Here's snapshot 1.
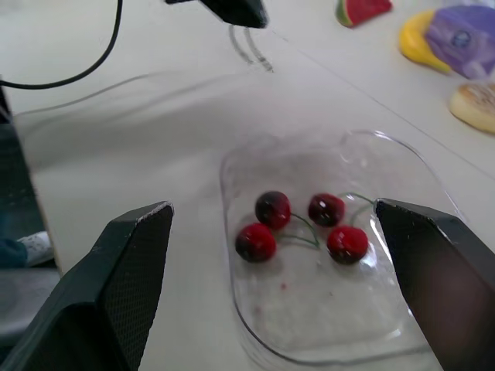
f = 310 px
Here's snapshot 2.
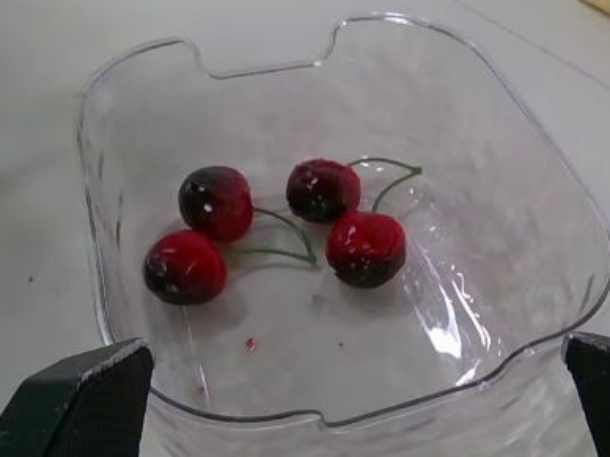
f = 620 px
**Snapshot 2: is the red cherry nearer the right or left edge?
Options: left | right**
left

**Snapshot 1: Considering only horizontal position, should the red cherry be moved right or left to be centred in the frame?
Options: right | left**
left

